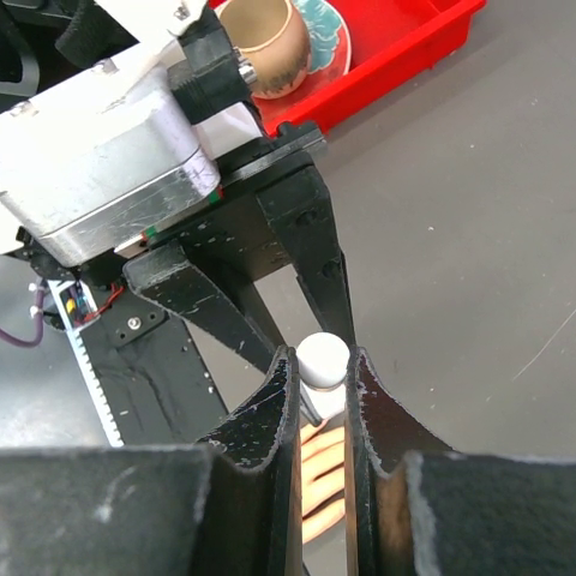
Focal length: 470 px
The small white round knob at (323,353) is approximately 1.4 cm in width.
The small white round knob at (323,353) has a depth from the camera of 13.1 cm.
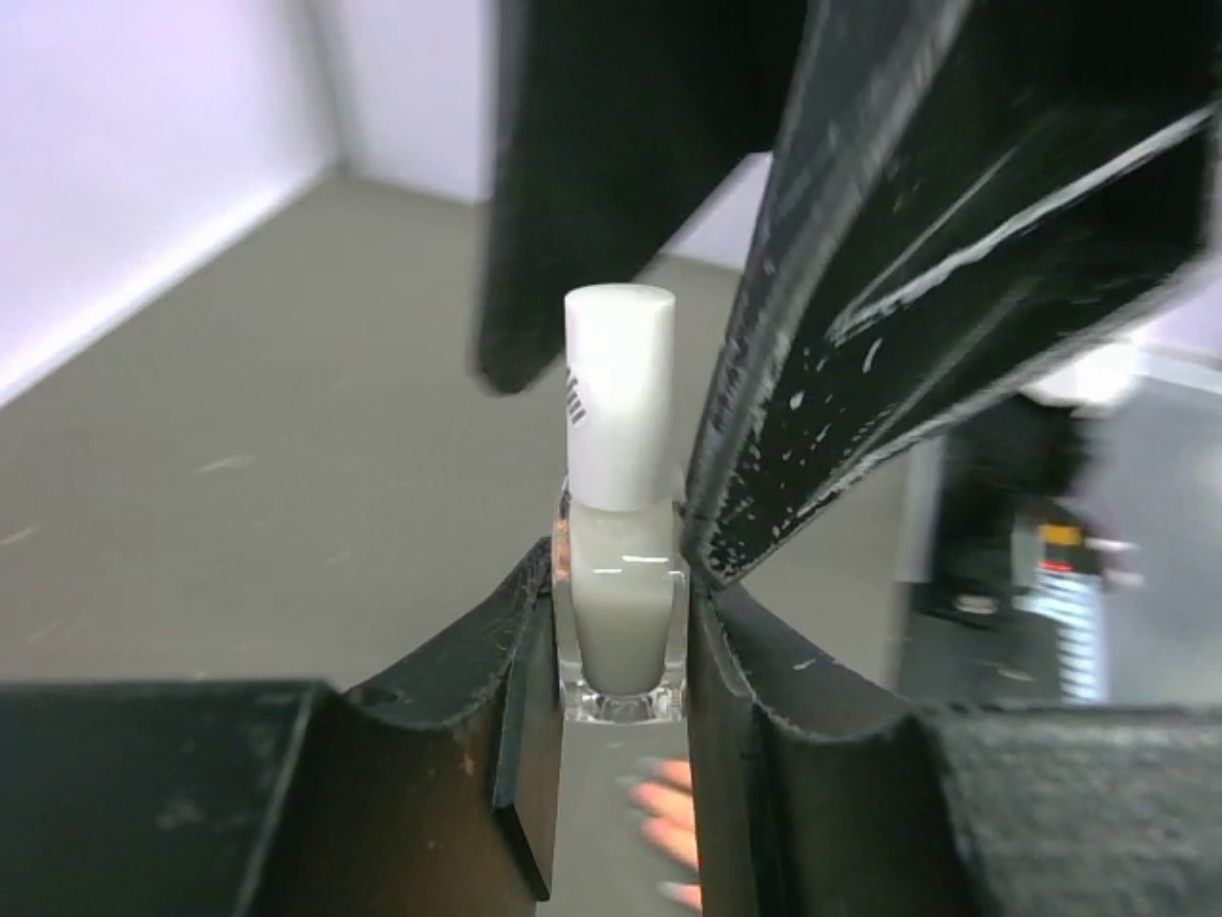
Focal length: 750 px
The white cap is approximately 1.4 cm in width.
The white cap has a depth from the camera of 9.5 cm.
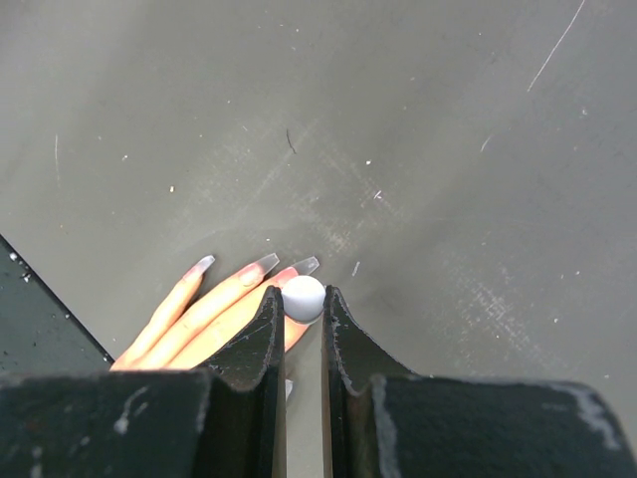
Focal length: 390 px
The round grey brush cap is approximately 1.4 cm in width.
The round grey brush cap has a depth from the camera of 13.0 cm.
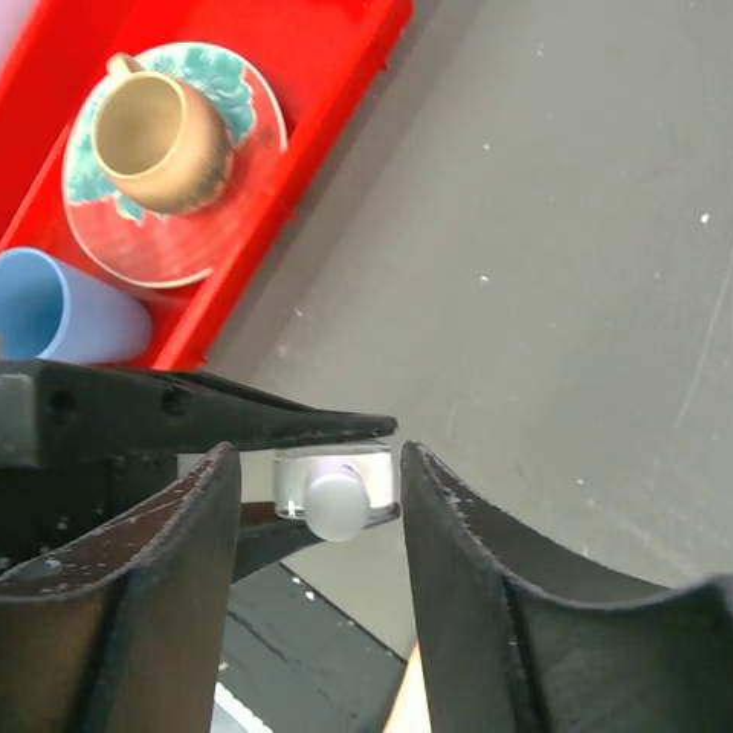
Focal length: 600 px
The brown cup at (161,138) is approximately 10.8 cm in width.
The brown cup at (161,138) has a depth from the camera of 48.4 cm.
